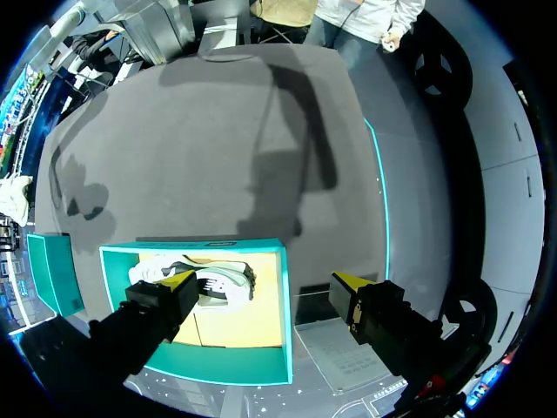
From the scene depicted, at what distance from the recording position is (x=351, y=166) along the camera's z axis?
42.3 centimetres

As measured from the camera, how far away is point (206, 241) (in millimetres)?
384

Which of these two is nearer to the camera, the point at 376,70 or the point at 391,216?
the point at 391,216

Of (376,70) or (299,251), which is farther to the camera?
(376,70)

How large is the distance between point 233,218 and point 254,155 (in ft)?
0.49

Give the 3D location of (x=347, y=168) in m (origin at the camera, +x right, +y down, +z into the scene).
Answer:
(0.185, -0.099, 0.422)

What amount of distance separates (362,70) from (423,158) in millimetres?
1099

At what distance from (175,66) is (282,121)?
0.44 m

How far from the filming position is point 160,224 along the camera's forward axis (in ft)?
1.27

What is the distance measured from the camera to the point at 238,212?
0.40 m

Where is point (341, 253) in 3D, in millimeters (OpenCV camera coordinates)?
(163, 107, 407)

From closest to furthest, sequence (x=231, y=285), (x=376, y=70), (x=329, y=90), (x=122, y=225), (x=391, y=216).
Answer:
1. (x=231, y=285)
2. (x=122, y=225)
3. (x=329, y=90)
4. (x=391, y=216)
5. (x=376, y=70)

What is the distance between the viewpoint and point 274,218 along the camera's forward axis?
40.4 cm

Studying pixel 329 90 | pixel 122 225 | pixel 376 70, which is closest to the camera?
pixel 122 225

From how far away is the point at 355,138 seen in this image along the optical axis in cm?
43.0

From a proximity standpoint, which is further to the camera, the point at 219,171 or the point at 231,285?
the point at 219,171

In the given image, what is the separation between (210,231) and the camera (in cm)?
39.3

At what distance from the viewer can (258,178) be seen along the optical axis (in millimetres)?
407

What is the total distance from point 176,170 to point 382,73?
228.0 centimetres

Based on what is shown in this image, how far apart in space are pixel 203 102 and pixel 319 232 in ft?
1.48

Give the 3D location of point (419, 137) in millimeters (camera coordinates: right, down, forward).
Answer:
(1495, -725, 1318)

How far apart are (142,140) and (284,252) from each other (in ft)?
1.58

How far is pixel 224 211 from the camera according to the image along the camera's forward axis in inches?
15.68
